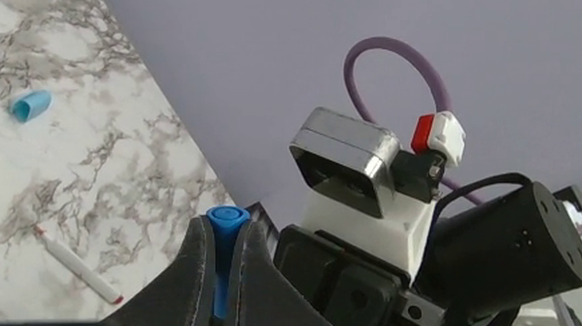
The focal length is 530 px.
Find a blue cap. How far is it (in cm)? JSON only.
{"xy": [28, 106], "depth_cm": 50.1}
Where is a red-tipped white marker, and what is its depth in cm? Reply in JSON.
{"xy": [58, 251], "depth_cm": 48.1}
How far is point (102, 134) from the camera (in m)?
0.614
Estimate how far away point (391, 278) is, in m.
0.216
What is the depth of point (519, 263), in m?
0.256
